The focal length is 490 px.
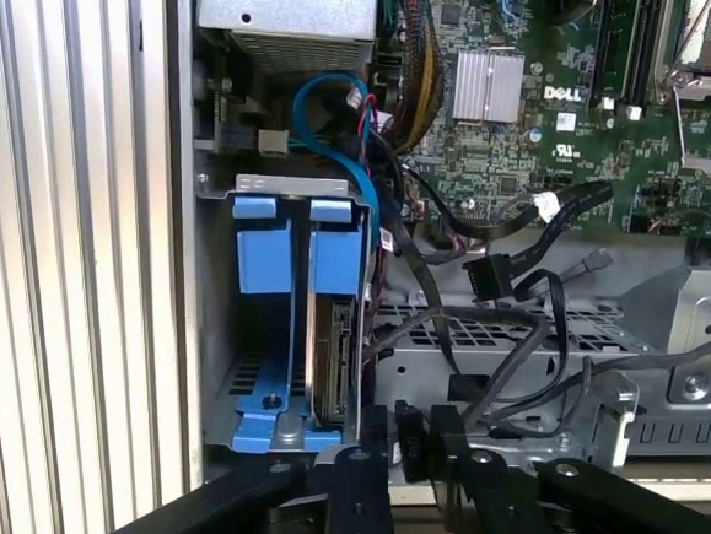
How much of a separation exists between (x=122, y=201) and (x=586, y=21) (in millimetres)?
338

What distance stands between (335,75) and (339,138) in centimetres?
4.0

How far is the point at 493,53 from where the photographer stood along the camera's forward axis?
31.2cm

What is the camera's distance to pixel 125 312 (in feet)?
1.197

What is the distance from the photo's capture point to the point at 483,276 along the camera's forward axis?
159 mm

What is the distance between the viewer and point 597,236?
0.356 m

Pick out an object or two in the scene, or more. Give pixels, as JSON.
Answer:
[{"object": "blue cable", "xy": [300, 113]}, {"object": "black disk wire", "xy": [516, 343]}]

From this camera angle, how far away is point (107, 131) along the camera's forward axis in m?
0.336

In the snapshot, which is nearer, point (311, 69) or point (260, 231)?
point (260, 231)

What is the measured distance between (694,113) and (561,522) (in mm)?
343

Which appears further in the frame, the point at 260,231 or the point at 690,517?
the point at 260,231

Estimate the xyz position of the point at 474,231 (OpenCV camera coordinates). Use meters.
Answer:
(0.083, -0.025, 0.334)

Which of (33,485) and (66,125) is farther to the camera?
(33,485)

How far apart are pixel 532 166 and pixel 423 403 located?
178 mm

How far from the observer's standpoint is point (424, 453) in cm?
14.8

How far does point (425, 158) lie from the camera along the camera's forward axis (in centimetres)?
32.7

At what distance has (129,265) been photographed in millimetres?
357

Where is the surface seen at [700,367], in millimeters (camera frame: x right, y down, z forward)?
(210, 61, 286)
